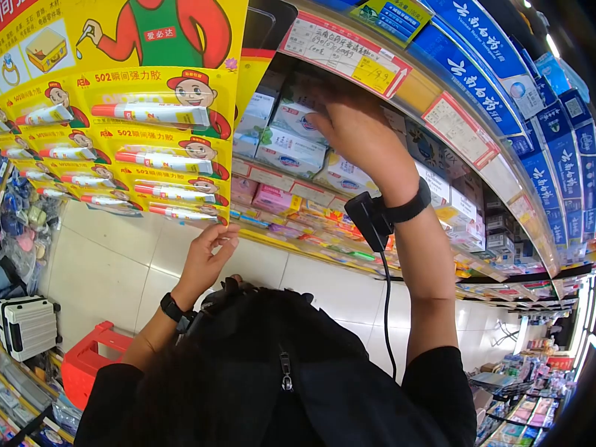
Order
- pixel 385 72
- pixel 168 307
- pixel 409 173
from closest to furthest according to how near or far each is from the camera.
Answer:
pixel 385 72 < pixel 409 173 < pixel 168 307

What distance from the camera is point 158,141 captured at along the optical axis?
0.139 meters

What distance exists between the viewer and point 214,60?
0.086 m

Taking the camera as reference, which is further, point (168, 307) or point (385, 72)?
point (168, 307)

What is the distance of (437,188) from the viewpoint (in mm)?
310

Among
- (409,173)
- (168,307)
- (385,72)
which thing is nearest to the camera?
(385,72)

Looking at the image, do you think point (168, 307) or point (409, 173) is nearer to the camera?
point (409, 173)

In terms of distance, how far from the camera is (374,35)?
4.59 inches

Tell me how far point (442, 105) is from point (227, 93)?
17.2cm

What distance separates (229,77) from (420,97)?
152 millimetres

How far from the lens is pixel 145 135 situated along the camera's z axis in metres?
0.133

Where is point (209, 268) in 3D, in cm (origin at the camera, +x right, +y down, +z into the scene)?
(-13.2, 6.8, 32.1)

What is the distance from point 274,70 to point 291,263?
1.159m

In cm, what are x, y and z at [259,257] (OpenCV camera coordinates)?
(-20.8, 18.7, 122.0)

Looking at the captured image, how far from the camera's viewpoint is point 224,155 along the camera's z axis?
6.22 inches

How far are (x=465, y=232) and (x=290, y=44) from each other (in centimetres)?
47.3

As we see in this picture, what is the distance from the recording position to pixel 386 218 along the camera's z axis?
0.246m

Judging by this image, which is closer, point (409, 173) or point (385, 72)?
point (385, 72)

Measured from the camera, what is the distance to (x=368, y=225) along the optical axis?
259mm

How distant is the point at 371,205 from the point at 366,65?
16.0 cm

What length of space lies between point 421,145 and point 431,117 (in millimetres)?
188

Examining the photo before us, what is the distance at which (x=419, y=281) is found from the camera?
10.50 inches

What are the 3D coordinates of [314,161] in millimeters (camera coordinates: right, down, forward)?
(26, -91, 328)
